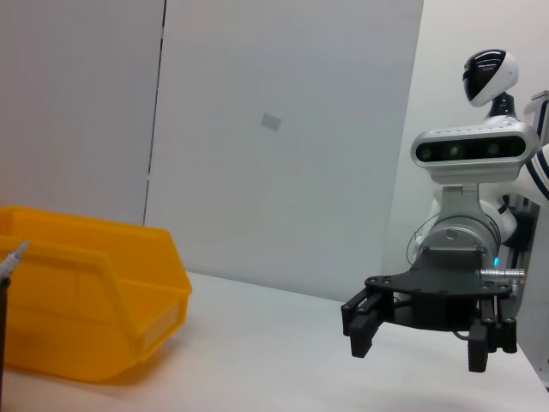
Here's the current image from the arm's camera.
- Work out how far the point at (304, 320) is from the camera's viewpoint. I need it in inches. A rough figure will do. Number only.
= 28
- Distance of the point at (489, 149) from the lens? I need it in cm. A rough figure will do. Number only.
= 41
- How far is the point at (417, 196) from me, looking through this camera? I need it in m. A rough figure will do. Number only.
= 2.50
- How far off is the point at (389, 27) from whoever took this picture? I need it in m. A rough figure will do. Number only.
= 0.78
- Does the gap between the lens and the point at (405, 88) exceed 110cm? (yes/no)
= no
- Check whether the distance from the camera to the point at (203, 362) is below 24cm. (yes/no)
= no
